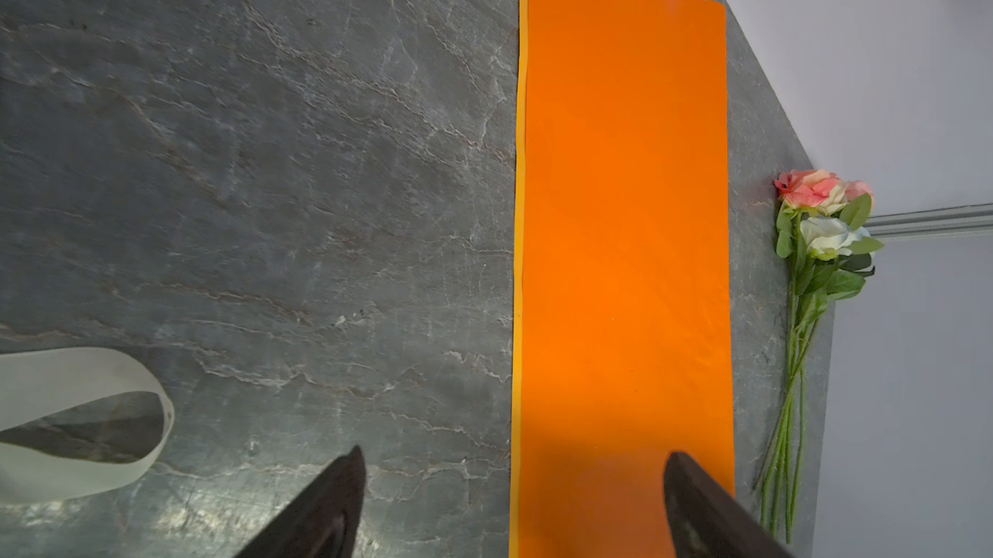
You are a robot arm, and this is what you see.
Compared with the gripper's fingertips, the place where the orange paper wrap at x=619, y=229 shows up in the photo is higher.
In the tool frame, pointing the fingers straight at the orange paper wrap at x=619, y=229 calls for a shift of 106 millimetres right and 30 millimetres down.
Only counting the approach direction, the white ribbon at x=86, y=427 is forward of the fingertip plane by 40 millimetres.
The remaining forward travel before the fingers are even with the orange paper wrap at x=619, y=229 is 241 millimetres.
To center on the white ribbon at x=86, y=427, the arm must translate left.
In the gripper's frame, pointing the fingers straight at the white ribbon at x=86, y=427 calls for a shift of 157 millimetres left and 26 millimetres down.
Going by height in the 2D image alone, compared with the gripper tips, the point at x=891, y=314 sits higher.
